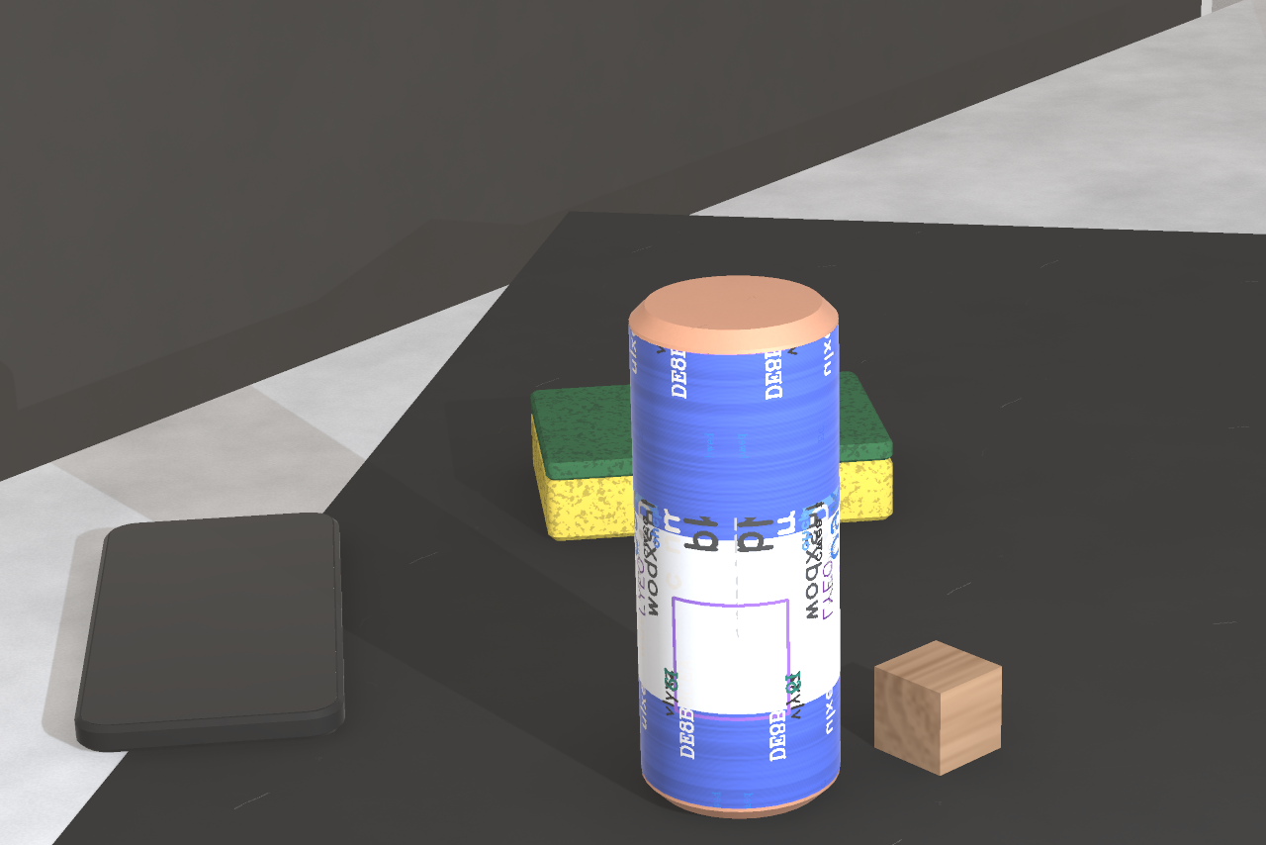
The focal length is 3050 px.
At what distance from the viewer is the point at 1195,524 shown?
0.977m

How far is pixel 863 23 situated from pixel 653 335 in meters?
1.129

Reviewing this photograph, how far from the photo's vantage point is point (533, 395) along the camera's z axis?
1.029 metres

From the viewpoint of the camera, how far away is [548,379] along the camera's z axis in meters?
1.127

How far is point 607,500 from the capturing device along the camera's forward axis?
973 mm

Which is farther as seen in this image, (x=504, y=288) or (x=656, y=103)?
(x=656, y=103)

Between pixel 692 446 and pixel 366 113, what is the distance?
793 millimetres

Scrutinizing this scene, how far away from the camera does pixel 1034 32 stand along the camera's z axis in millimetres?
2016

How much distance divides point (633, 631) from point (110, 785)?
0.555 feet

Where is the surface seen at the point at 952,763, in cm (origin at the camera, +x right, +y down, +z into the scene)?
(8.6, 9.1, 81.7)

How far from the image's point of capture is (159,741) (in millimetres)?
841

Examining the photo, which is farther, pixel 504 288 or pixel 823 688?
pixel 504 288

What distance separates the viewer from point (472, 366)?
1143 millimetres

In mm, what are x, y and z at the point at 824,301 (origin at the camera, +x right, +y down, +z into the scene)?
(48, -31, 771)

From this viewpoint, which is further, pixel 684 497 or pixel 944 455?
pixel 944 455

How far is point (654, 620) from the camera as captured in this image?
784 mm
